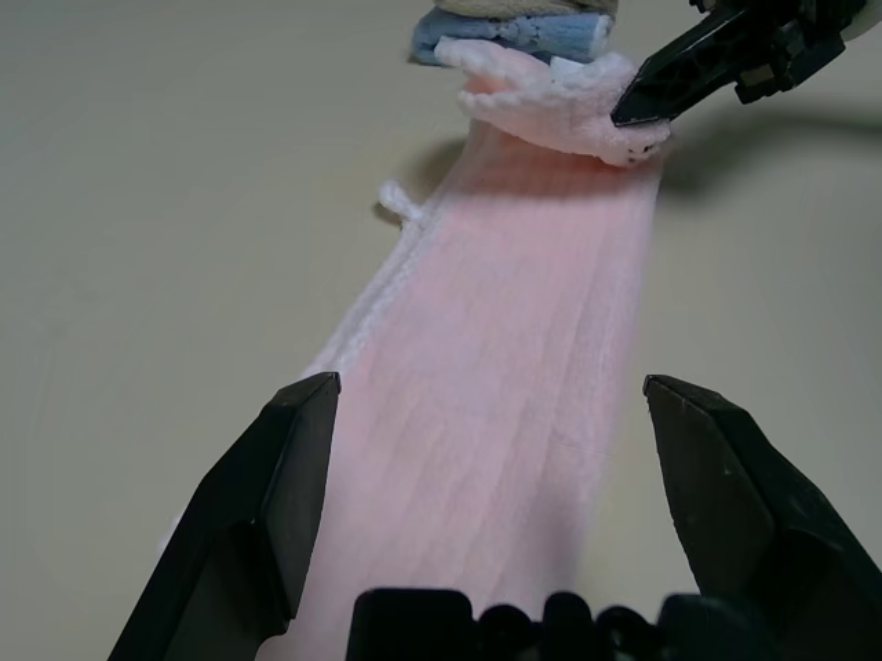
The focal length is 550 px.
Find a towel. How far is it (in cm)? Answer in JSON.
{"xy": [573, 37], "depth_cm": 44.1}
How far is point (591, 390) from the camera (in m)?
0.227
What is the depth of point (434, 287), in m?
0.267
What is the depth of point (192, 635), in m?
0.064
